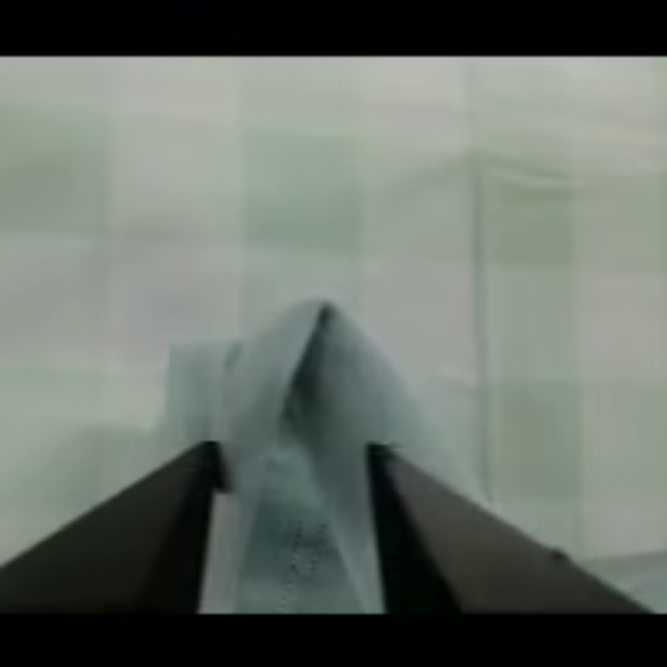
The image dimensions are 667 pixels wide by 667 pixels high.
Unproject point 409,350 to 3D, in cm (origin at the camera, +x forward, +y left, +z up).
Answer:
(25.8, -2.5, -0.5)

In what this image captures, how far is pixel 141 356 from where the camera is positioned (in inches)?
9.13

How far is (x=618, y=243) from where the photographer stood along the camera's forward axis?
290mm

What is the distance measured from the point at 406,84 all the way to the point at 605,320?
0.352ft

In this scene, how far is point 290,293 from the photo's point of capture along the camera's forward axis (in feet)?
0.817

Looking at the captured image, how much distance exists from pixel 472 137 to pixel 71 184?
0.445ft

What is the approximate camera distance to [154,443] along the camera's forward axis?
22.9 centimetres

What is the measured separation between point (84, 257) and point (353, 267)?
0.083m

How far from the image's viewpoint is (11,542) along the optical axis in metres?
0.213

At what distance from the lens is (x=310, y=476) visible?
241mm

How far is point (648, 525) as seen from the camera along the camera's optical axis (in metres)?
0.275

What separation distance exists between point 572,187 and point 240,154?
0.120 m

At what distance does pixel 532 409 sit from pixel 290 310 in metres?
0.088

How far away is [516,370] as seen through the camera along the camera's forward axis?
0.882 feet

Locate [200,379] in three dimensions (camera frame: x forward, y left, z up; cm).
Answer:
(23.6, 3.9, -1.4)

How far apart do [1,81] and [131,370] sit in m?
0.094

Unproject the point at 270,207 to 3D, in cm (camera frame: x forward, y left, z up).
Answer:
(25.2, 2.0, 4.0)

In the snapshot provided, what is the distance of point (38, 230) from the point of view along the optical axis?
0.230 meters
